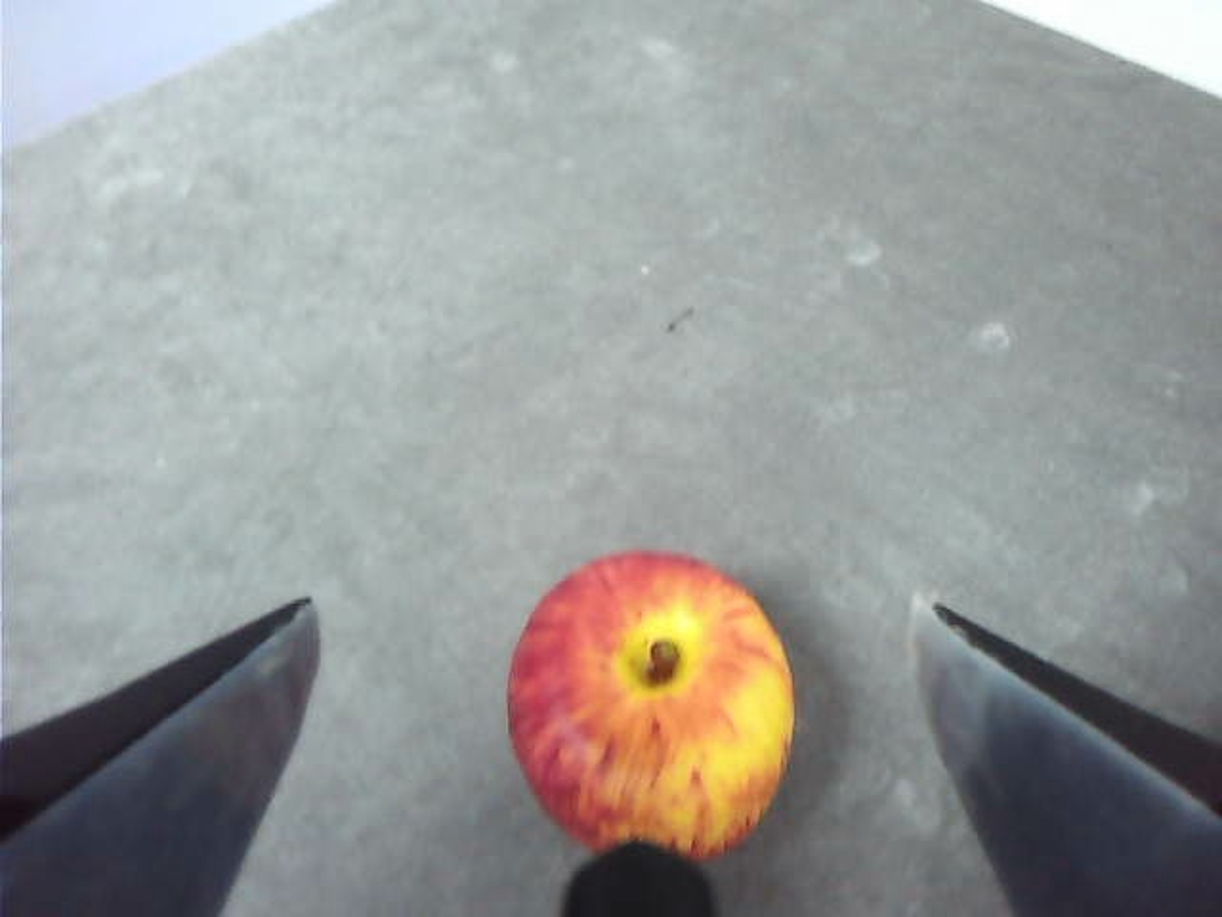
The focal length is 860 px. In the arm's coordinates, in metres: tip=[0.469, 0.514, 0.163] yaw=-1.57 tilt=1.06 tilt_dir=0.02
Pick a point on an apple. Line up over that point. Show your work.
Apple: pixel (652, 698)
Going straight down, the gripper lands at: (633, 777)
Gap right in the image ≈ 0.004 m
Gap up in the image ≈ 0.016 m
Image right, in the arm's axes = (cos(yaw), sin(yaw)) = (cos(-1.57), sin(-1.57)) = (0.001, -1.000)
Image up, in the arm's axes = (-sin(yaw), cos(yaw)) = (1.000, 0.001)
Move = gap right × image right + gap up × image up = 0.004 × (0.001, -1.000) + 0.016 × (1.000, 0.001) = (0.016, -0.004) m
Goal = tip + move = (0.469, 0.514) + (0.016, -0.004) = (0.485, 0.510) m
Distance to move = √(0.016² + (-0.004)²) = 0.016 m
Lined up to begin with (within 0.02 m)? 0.016 < 0.02, so yes
